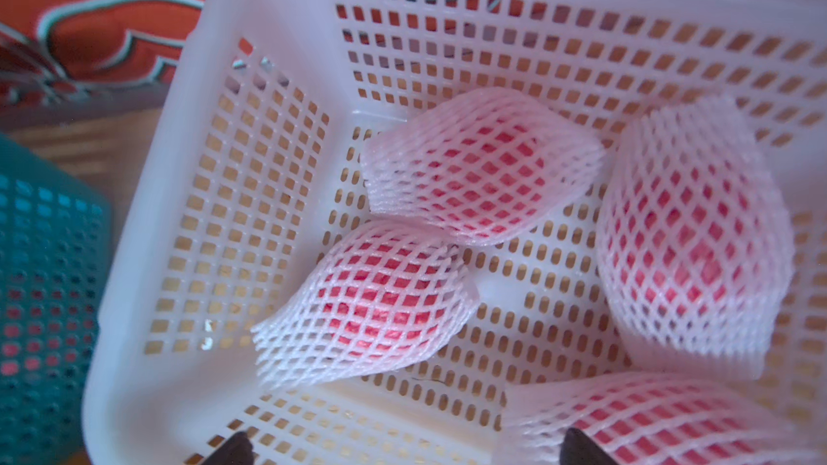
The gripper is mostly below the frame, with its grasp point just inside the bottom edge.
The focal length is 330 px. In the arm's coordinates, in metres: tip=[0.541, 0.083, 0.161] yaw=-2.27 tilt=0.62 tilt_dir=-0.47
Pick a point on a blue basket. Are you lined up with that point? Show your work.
Blue basket: pixel (30, 230)
Spot straight below the gripper: (441, 368)
Gap right in the image ~ -0.272 m
Gap up in the image ~ 0.084 m
Image right, in the arm's axes = (cos(yaw), sin(yaw)) = (cos(-2.27), sin(-2.27)) = (-0.644, -0.765)
Image up, in the arm's axes = (-sin(yaw), cos(yaw)) = (0.765, -0.644)
Move = gap right * image right + gap up * image up = -0.272 * (-0.644, -0.765) + 0.084 * (0.765, -0.644) = (0.239, 0.154) m
Goal = tip + move = (0.541, 0.083) + (0.239, 0.154) = (0.780, 0.237) m
Distance to move = sqrt(0.239**2 + 0.154**2) = 0.284 m
Lined up (within 0.02 m)? 0.284 >= 0.02, so no
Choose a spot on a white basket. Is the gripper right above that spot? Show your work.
White basket: pixel (316, 60)
Spot straight below the gripper: (441, 368)
Gap right in the image ~ -0.074 m
Gap up in the image ~ 0.182 m
Image right, in the arm's axes = (cos(yaw), sin(yaw)) = (cos(-2.27), sin(-2.27)) = (-0.644, -0.765)
Image up, in the arm's axes = (-sin(yaw), cos(yaw)) = (0.765, -0.644)
Move = gap right * image right + gap up * image up = -0.074 * (-0.644, -0.765) + 0.182 * (0.765, -0.644) = (0.187, -0.061) m
Goal = tip + move = (0.541, 0.083) + (0.187, -0.061) = (0.728, 0.022) m
Distance to move = sqrt(0.187**2 + (-0.061)**2) = 0.197 m
Lined up (within 0.02 m)? 0.197 >= 0.02, so no
